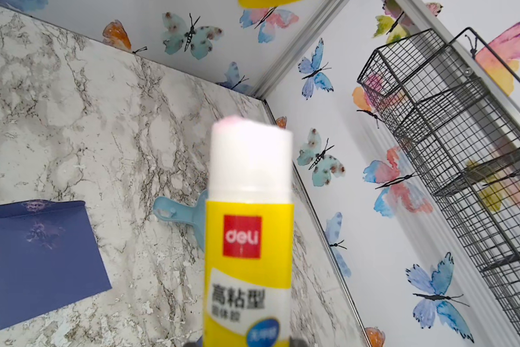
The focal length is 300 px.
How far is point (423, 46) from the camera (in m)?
0.569
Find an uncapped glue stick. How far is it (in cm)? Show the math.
Position in the image: (249, 250)
Edges: (205, 287), (289, 289)
Size in pixels = √((289 − 205)² + (289 − 287)²) = 84 px
Real size ≈ 2.0 cm
Depth = focal length × real size / size in pixels = 300 × 2.0 / 84 = 7.1 cm
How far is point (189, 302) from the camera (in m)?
0.414
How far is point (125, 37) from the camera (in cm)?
66.1
